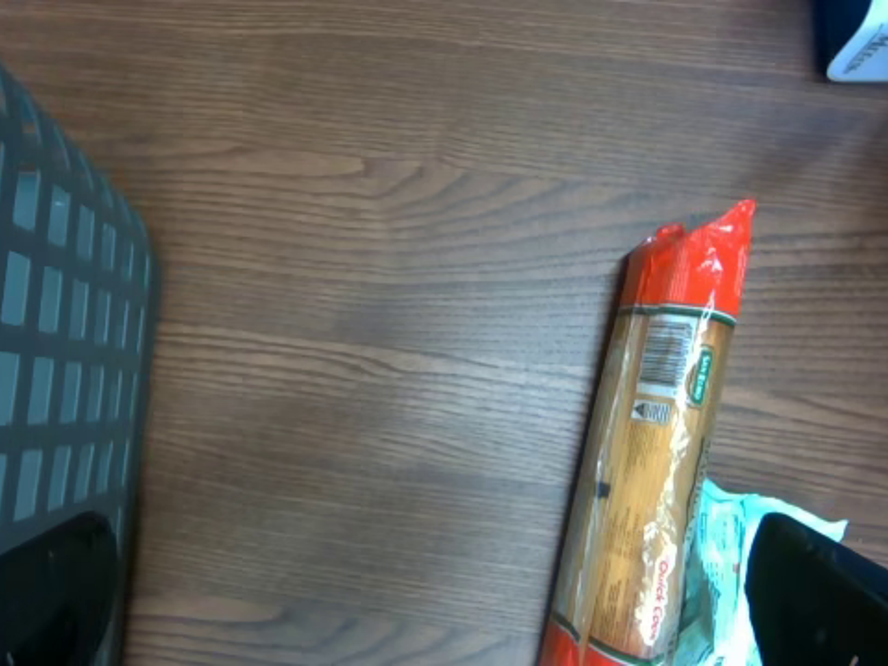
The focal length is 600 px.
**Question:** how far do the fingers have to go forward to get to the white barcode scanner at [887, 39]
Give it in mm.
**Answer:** Around 325mm.

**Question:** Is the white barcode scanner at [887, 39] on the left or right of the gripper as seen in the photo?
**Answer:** Right.

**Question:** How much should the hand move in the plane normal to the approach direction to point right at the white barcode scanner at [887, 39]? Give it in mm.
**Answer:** 277mm to the right and 74mm up.

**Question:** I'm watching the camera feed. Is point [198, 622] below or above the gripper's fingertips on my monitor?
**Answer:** Below.

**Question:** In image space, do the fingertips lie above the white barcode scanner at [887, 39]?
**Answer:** No.

